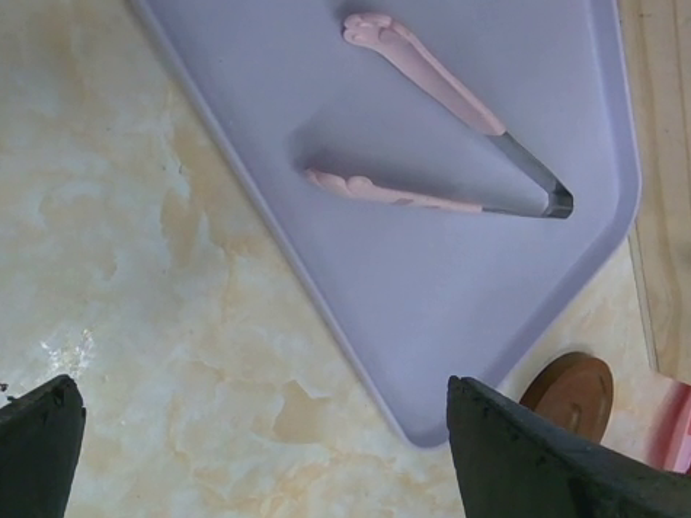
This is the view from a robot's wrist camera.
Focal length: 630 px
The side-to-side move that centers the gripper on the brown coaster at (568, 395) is 20.2 cm to the right.
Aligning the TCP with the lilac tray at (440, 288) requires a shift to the right.
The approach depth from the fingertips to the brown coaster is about 14.4 cm.
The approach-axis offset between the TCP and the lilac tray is 13.5 cm.
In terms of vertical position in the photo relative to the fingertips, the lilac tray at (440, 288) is further up.
